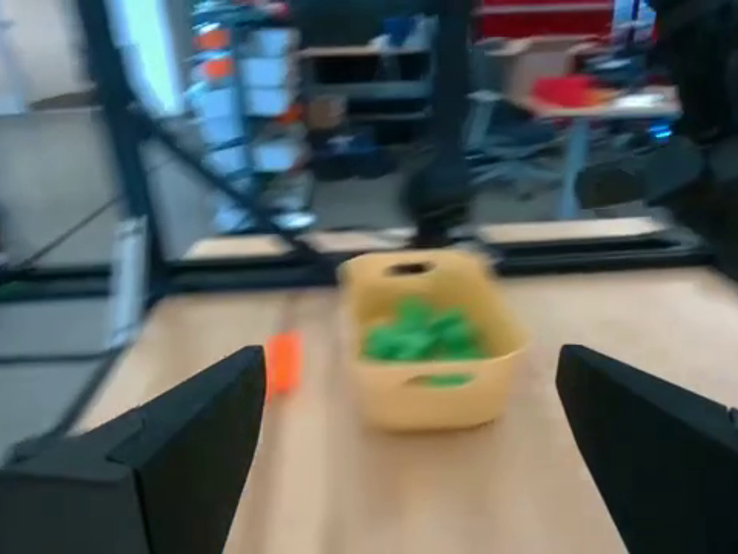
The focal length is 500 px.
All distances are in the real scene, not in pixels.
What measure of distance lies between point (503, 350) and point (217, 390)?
14.64 inches

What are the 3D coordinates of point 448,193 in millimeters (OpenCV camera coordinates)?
(93, -99, 589)

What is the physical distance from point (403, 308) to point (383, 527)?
0.230m

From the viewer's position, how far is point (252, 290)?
0.639m

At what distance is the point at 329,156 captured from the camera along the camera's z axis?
382.1 cm

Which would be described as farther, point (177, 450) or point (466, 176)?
point (466, 176)

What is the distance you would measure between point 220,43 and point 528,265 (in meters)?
2.221

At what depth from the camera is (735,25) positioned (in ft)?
0.734

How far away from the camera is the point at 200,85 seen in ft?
8.075

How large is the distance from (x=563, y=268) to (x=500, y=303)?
24.8 cm

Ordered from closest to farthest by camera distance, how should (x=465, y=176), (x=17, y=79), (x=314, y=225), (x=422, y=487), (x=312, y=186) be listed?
1. (x=422, y=487)
2. (x=465, y=176)
3. (x=314, y=225)
4. (x=312, y=186)
5. (x=17, y=79)

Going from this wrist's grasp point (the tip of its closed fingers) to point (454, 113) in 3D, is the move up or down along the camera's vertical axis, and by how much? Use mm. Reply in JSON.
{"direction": "up", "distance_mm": 200}

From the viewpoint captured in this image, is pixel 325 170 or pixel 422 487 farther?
pixel 325 170

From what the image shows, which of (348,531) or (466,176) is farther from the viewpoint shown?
(466,176)

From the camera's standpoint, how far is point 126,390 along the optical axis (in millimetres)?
474

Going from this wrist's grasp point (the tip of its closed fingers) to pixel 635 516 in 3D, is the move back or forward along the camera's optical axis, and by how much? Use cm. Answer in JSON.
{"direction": "back", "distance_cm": 2.8}

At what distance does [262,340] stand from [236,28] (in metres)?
2.249

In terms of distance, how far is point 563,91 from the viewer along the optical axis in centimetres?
229.6

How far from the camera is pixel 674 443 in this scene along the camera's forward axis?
0.072 m

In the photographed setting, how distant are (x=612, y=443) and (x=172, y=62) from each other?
446.0 centimetres

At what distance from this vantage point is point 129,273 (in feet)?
1.867

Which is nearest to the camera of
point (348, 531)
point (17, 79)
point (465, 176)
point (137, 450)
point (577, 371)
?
point (137, 450)

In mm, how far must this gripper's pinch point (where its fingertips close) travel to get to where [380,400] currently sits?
289

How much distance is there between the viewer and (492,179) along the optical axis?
11.728 ft

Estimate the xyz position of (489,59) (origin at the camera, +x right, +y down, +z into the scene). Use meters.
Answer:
(0.725, -1.310, 3.004)

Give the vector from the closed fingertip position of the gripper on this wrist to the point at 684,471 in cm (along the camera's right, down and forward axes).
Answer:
(3.5, 0.8, -3.9)

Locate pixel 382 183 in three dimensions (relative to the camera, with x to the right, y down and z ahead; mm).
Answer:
(96, -702, 3771)
